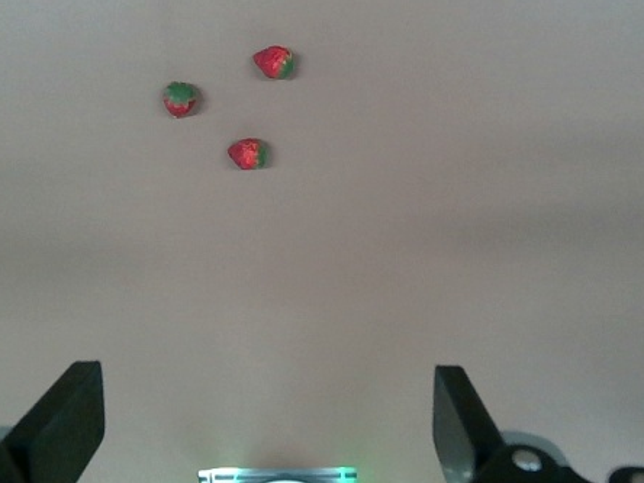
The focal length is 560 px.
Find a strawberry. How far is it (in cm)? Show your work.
Pixel: (276, 61)
Edge pixels: (254, 62), (293, 62)
Size in pixels = 293 − 254 = 39 px
Actual size ≈ 3.8 cm
Distance from the camera = focal length × actual size / size in pixels = 560 × 3.8 / 39 = 54.6 cm
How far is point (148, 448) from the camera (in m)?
0.687
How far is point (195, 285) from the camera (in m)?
0.623
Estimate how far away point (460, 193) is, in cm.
58.8
